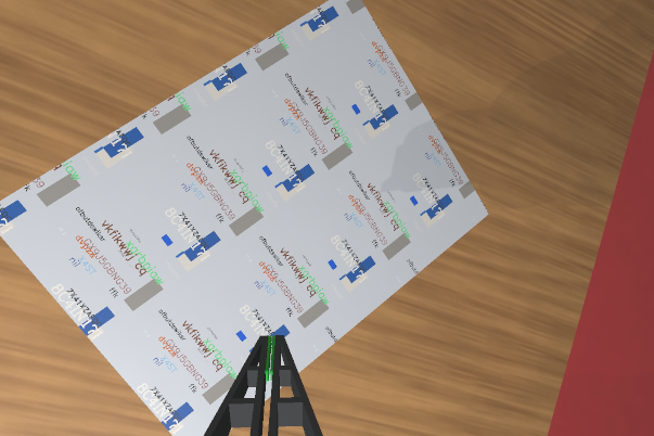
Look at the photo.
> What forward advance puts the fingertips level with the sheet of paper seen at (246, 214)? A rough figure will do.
13 cm
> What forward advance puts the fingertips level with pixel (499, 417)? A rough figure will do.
11 cm
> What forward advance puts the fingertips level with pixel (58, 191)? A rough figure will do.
11 cm
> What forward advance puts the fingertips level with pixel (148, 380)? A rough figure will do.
7 cm
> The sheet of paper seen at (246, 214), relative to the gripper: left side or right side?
Left
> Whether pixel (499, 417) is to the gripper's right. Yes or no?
Yes
